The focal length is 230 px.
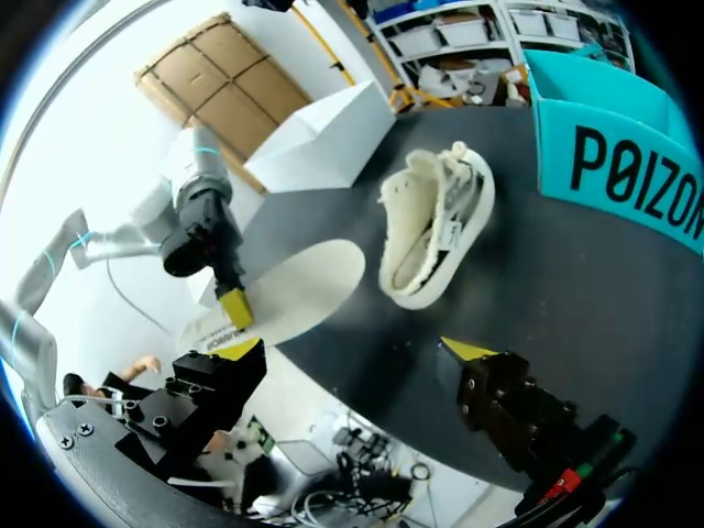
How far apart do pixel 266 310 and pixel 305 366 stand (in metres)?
0.145

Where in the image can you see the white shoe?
[435, 231]

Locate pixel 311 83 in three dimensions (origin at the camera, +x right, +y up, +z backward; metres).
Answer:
(-0.305, 1.381, -1.412)

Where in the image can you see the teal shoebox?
[616, 165]

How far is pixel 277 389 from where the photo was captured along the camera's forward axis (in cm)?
123.3

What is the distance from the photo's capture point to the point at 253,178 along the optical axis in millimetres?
1368

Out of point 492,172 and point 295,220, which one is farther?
point 295,220

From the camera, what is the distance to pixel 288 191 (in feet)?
2.199

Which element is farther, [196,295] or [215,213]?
[196,295]

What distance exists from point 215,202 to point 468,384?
0.300 metres

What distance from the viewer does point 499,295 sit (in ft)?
0.754

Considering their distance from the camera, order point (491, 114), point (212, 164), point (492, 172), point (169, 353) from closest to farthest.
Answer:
point (212, 164) → point (492, 172) → point (491, 114) → point (169, 353)

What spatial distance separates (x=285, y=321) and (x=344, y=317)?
131mm

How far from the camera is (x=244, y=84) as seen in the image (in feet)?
3.608

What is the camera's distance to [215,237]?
0.224 metres

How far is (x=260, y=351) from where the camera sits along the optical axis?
96mm

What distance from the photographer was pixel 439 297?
273 mm

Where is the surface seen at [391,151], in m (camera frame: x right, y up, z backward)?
(0.094, 0.256, -0.499)

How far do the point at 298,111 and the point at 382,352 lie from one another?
82.0cm
